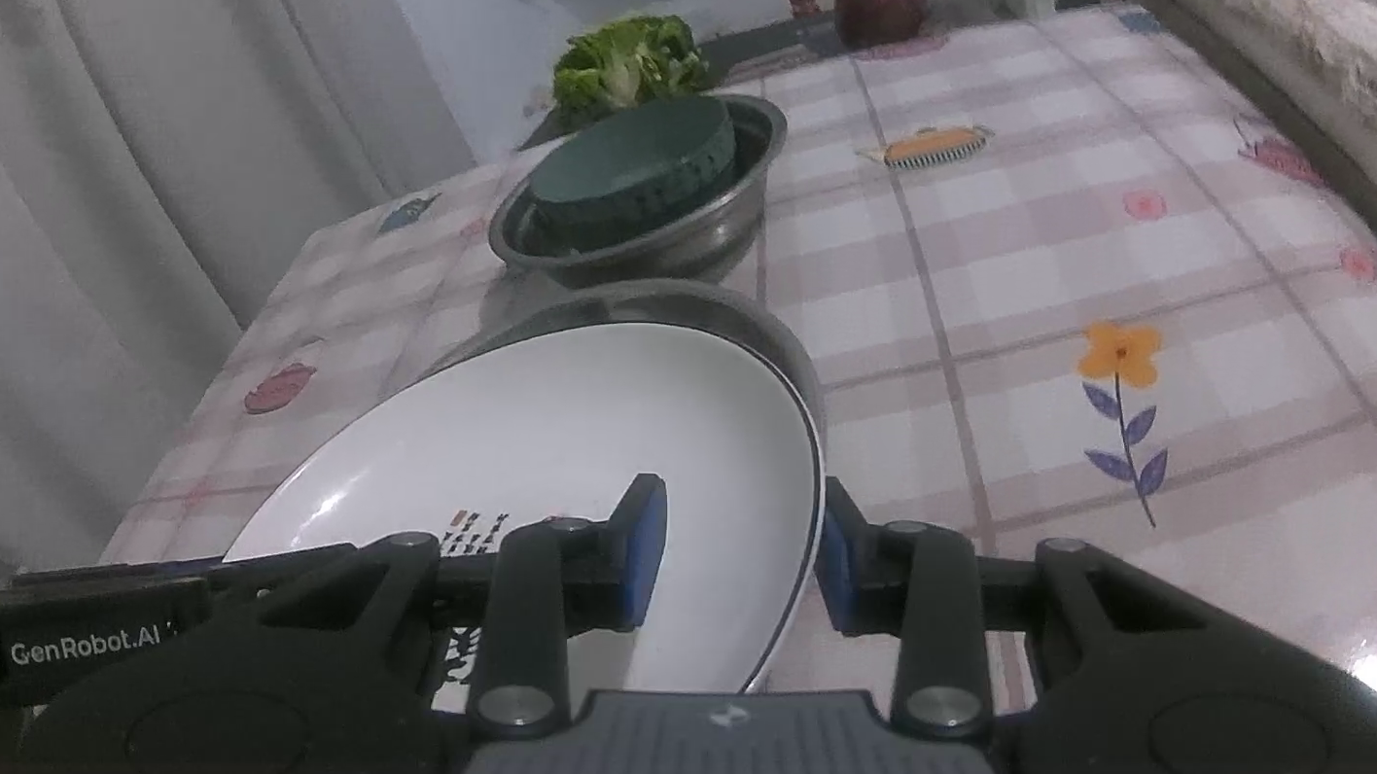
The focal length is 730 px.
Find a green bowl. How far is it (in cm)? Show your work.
Location: (602, 204)
Opposite edges: (539, 214), (732, 127)
Size in the image = √((732 − 539)² + (214 − 127)²) = 212 px
True size ≈ 10.6 cm
Distance = focal length × true size ÷ size in the image = 730 × 10.6 ÷ 212 = 36.5 cm
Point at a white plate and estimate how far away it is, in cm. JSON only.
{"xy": [548, 424], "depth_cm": 20.7}
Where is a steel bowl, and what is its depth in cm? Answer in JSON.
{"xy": [716, 230], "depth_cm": 34.1}
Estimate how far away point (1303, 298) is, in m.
0.219
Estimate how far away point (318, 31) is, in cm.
151.5
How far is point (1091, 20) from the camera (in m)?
0.480
